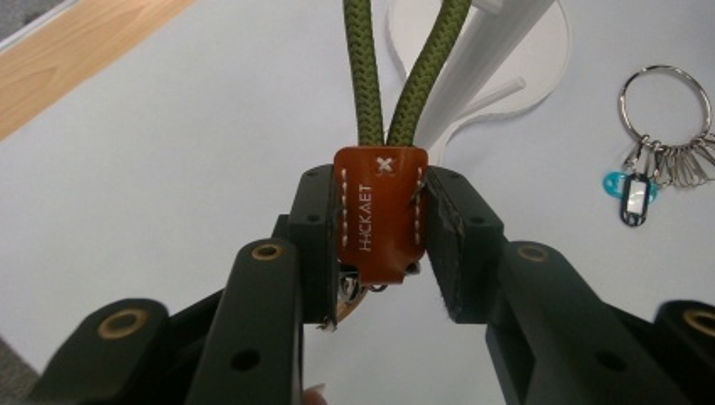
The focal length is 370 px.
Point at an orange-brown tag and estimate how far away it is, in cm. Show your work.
Pixel: (378, 172)
Edges: (381, 147), (381, 284)
Size in the image = 284 - 147 = 137 px
Physical size ~ 4.1 cm
Distance from the camera = focal length * physical size / size in the image = 370 * 4.1 / 137 = 11.1 cm
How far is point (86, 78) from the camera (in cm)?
29.2
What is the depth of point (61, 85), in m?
0.290
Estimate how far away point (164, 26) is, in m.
0.306
